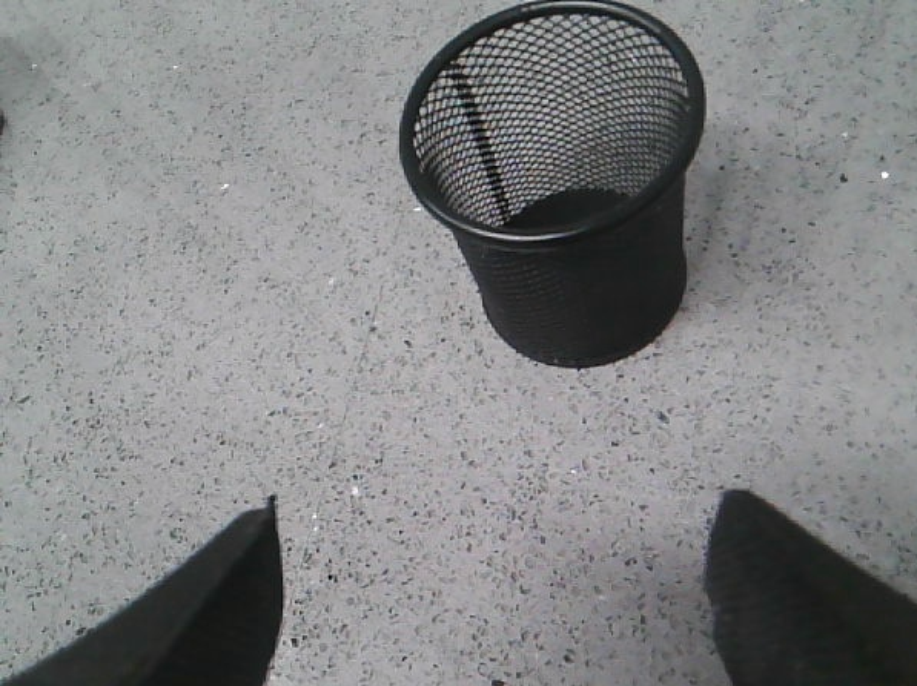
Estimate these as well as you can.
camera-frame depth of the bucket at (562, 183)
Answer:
roughly 31 centimetres
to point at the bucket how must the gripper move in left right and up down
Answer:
3 centimetres right, 3 centimetres up
